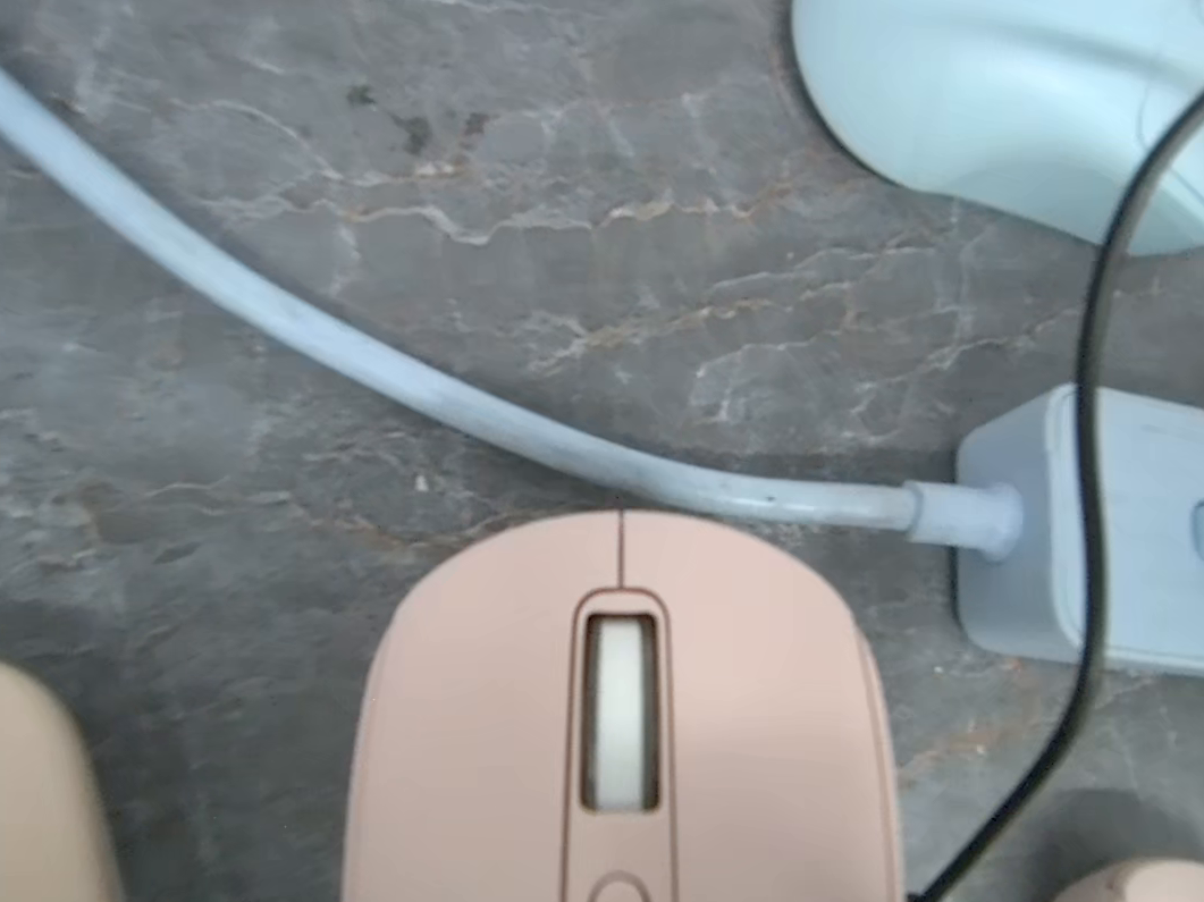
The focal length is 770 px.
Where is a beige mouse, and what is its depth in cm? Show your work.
Position in the image: (626, 849)
Edges: (347, 840), (899, 840)
Size in the image = 899 - 347 = 552 px
Real size ≈ 5.4 cm
Distance from the camera = focal length · real size / size in the image = 770 · 5.4 / 552 = 7.5 cm
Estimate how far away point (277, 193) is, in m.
0.131
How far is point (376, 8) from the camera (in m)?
0.141
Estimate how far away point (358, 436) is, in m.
0.127
